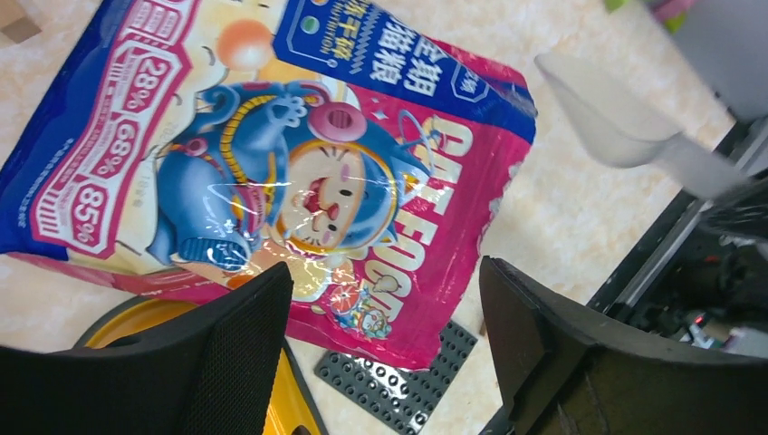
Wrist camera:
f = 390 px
Query: What's the camera depth reading for the bag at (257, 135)? Roughly is fine. Write numbers in words.
Result: Two hundred forty-six millimetres.
Query: What's the camera depth reading for the scoop? Roughly is fine. Write numbers in words.
Result: Two hundred sixty millimetres.
Query: Checking alignment with the scoop: does the arm go left or right?
Result: Right.
Query: Is the bag positioned to the left or right of the gripper in this frame?
Result: Left.
